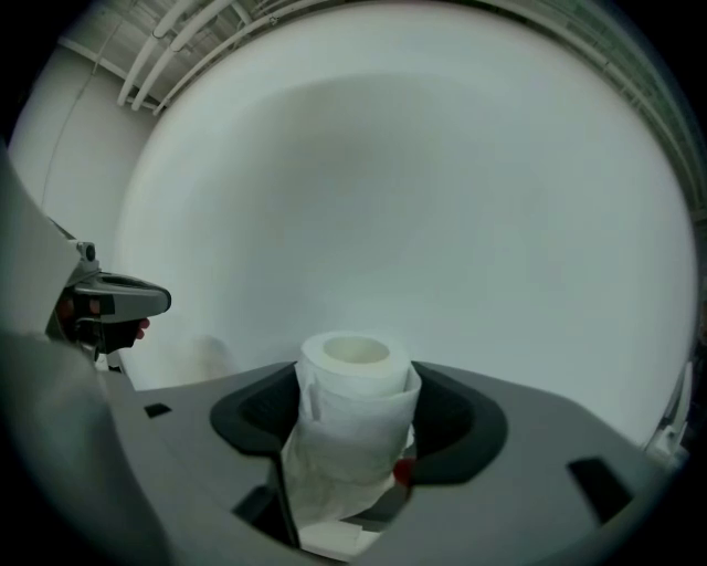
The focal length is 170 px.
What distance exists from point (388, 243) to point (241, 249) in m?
0.170

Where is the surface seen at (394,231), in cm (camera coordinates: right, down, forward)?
(3.6, -4.4, 14.3)

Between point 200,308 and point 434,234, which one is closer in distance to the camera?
point 434,234

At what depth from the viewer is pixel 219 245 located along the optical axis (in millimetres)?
185

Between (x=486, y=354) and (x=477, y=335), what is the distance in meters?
0.022

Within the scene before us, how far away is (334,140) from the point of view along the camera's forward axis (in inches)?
6.24

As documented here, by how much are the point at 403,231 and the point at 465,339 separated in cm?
11.2

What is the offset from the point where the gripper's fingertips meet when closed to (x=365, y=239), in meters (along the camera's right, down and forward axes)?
(0.017, -0.091, 0.042)

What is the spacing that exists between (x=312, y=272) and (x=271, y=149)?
0.607 ft

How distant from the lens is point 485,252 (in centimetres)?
12.5

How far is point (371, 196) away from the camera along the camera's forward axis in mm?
148

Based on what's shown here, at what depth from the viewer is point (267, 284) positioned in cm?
16.9

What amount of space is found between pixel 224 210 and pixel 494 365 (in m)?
0.363

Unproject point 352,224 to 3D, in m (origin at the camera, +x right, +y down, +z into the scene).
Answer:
(-0.001, -0.052, 0.151)

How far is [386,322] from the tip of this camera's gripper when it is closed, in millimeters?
53

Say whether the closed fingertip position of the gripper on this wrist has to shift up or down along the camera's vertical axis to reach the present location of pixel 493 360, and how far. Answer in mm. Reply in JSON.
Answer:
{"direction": "down", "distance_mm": 22}

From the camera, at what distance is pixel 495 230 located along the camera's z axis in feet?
0.404

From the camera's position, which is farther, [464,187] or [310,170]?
[310,170]

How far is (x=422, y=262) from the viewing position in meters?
0.138

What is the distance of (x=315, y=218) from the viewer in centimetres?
16.0

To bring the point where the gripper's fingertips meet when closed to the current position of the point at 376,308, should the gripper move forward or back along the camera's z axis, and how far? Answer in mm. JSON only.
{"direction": "forward", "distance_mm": 39}

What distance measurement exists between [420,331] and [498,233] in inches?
4.57

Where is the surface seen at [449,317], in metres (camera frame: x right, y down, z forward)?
(0.082, 0.032, 0.132)

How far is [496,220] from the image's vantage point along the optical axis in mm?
123

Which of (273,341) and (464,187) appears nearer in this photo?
(464,187)
